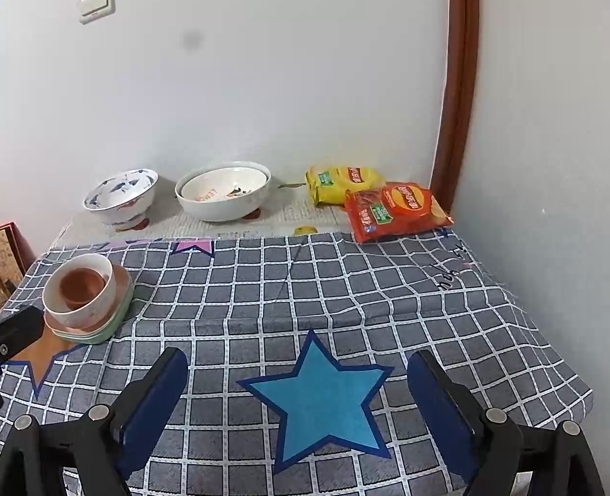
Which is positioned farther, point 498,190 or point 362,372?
point 498,190

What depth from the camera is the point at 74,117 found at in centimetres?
51.0

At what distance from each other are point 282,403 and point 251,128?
556 mm

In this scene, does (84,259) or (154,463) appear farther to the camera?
(84,259)

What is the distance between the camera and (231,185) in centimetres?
64.6

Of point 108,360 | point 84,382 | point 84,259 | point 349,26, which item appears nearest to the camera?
point 84,382

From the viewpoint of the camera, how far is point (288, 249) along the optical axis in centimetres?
49.0

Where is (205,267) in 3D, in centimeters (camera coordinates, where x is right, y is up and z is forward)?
(-15.8, -3.0, 46.0)

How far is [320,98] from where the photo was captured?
60.5 centimetres

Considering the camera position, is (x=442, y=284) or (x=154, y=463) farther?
(x=442, y=284)

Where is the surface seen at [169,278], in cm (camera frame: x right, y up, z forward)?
(-21.3, -4.5, 43.8)

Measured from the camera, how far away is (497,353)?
31.6 cm

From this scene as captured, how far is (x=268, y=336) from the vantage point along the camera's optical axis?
355 millimetres

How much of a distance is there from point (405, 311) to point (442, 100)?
55.7cm

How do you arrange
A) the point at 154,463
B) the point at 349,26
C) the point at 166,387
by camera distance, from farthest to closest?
the point at 349,26 → the point at 154,463 → the point at 166,387

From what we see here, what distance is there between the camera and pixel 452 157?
26.37 inches

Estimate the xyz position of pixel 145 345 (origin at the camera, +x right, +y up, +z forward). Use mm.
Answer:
(-205, -122, 329)

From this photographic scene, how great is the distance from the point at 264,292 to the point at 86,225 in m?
0.508

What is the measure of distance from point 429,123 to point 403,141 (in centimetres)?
9.0

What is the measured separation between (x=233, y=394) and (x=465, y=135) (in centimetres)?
72.0

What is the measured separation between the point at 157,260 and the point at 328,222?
319mm

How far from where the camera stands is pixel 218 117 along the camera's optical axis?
23.51 inches

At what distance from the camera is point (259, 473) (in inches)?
8.73
